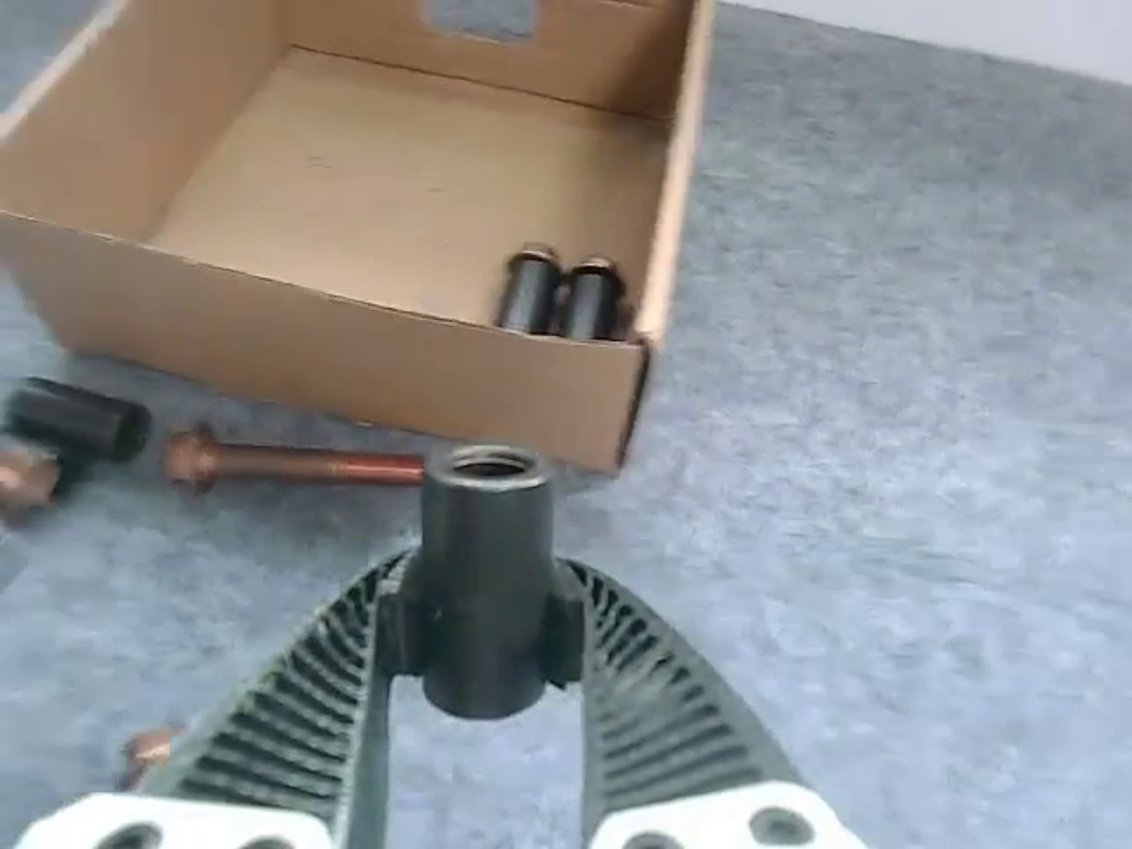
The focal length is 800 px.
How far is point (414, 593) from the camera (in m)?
0.12
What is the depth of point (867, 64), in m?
0.38
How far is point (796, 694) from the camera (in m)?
0.21
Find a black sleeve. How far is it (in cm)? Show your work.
Location: (487, 533)
Edges: (476, 719), (489, 445)
Size in pixels = √((489 − 476)² + (719 − 445)²) = 274 px
Actual size ≈ 3.9 cm
Depth = focal length × actual size / size in pixels = 800 × 3.9 / 274 = 11.4 cm
